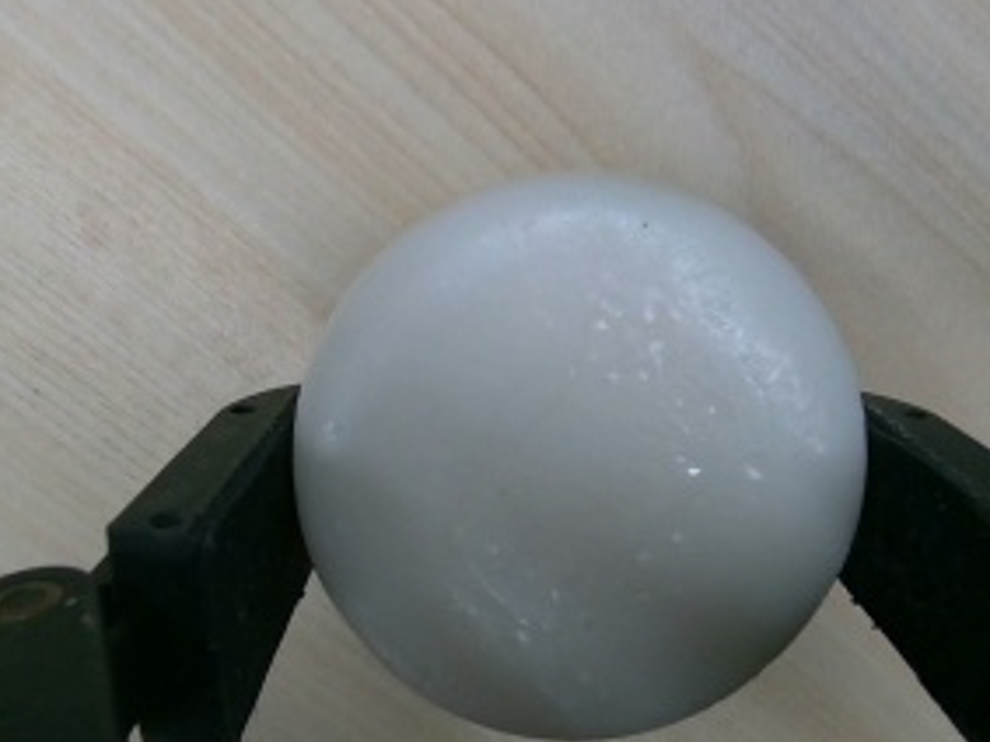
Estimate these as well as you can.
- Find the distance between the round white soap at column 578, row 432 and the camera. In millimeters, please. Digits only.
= 72
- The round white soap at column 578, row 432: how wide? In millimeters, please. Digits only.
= 58
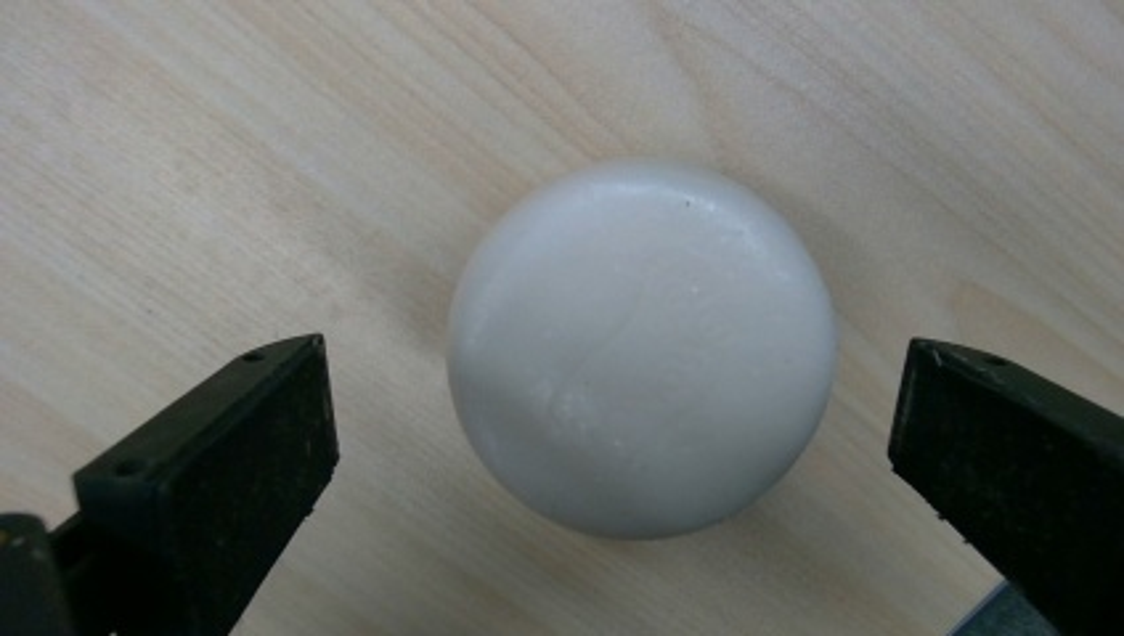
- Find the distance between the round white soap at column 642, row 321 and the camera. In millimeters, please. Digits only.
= 91
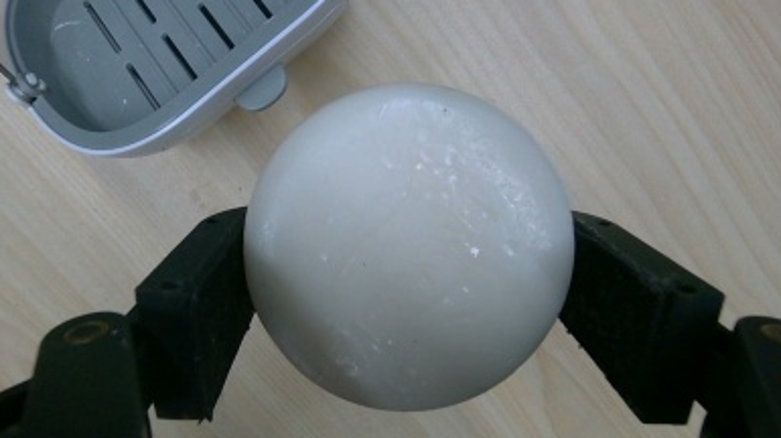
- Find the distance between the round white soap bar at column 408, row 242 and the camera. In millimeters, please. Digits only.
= 71
